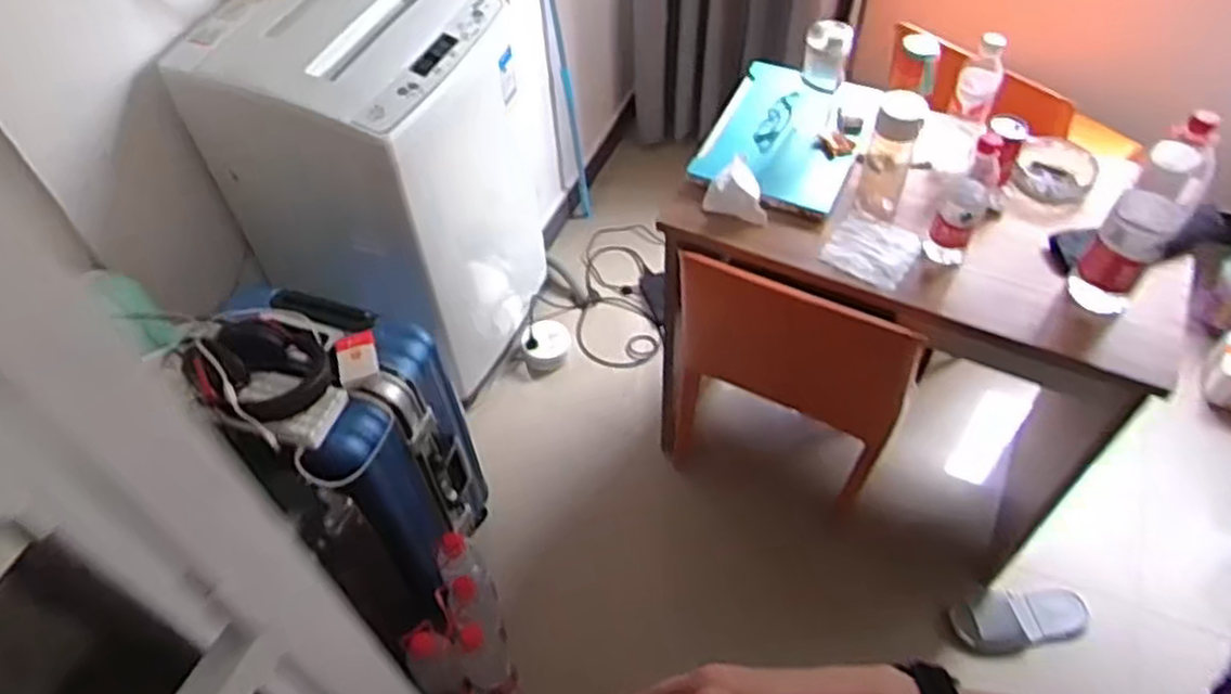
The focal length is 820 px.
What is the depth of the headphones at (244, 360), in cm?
127.4
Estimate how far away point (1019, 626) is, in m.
1.671
